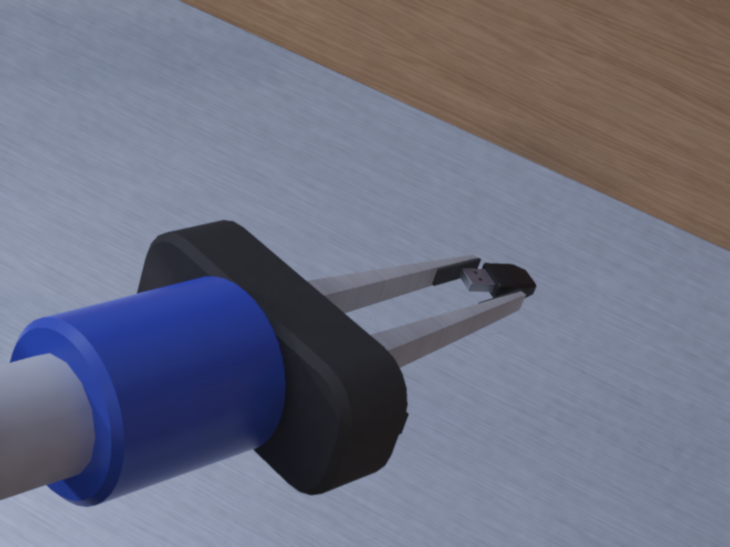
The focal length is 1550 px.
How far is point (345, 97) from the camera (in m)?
1.038
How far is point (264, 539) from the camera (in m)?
0.874
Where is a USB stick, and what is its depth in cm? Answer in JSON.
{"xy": [498, 279], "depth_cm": 68.4}
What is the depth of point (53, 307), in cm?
95.2
